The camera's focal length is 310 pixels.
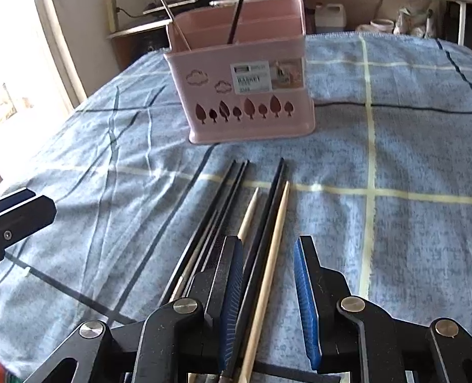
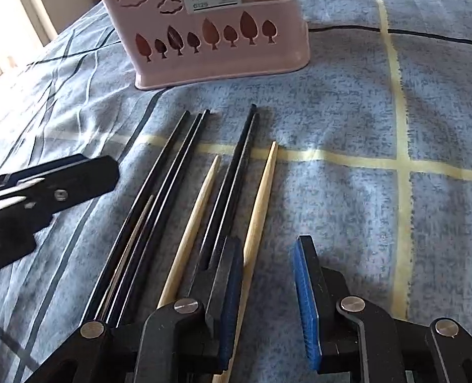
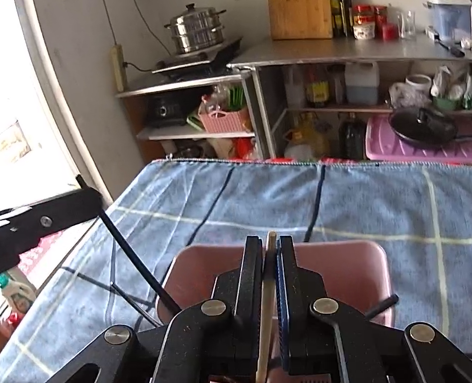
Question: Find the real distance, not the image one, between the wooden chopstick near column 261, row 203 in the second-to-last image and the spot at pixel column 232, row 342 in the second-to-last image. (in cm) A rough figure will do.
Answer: 8

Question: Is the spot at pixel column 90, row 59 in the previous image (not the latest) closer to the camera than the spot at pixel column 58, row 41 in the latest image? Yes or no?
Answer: yes

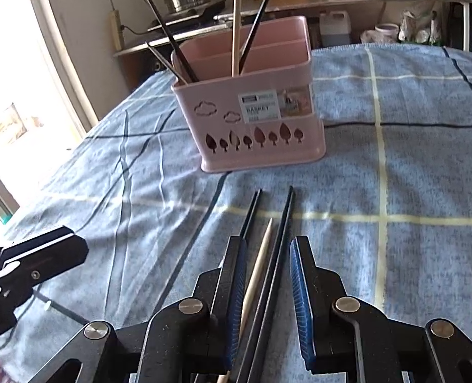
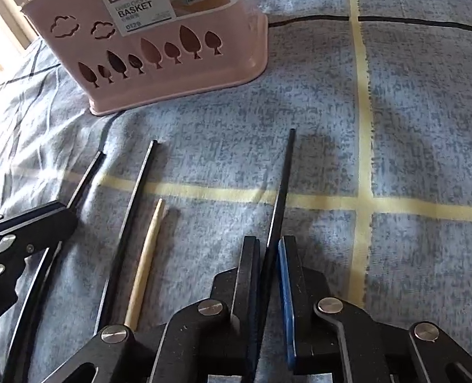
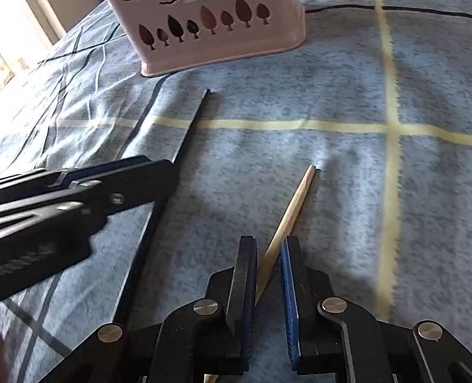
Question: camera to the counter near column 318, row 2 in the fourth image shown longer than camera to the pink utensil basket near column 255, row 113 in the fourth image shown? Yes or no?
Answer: yes

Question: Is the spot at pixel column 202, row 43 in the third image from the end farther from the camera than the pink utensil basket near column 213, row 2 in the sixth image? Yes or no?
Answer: yes

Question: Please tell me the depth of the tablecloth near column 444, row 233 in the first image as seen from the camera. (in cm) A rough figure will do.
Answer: 19

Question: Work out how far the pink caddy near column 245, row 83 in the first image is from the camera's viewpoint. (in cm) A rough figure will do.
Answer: 30

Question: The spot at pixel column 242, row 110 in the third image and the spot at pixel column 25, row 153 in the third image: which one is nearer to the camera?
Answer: spot at pixel column 242, row 110 in the third image

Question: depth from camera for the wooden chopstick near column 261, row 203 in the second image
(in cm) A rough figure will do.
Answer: 15

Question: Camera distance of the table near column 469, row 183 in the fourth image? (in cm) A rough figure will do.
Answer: 23

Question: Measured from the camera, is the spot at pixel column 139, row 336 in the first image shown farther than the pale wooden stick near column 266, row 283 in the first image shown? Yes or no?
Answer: no

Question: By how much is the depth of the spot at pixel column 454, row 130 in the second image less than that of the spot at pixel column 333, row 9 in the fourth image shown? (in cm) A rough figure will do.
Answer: 119

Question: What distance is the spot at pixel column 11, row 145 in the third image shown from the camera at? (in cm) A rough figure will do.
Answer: 323

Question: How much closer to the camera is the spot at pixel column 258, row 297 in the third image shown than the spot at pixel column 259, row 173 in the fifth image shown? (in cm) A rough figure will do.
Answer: 6

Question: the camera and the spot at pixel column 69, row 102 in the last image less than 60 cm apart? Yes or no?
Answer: yes

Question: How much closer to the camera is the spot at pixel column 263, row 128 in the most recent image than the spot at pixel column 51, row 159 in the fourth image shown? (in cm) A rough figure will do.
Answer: 224

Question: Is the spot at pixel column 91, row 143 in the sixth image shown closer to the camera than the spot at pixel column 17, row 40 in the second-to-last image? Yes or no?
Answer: yes

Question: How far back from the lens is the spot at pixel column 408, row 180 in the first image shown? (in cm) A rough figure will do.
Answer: 24

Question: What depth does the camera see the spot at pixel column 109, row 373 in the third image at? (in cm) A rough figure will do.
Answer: 6

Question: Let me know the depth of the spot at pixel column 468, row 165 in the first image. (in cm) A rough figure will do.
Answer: 23

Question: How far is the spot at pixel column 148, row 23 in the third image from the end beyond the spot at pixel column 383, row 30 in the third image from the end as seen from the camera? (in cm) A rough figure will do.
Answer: 40

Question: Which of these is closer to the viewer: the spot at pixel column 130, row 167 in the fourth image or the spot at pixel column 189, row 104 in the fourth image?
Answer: spot at pixel column 189, row 104 in the fourth image

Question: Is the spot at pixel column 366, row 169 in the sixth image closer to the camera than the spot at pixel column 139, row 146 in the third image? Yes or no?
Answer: yes

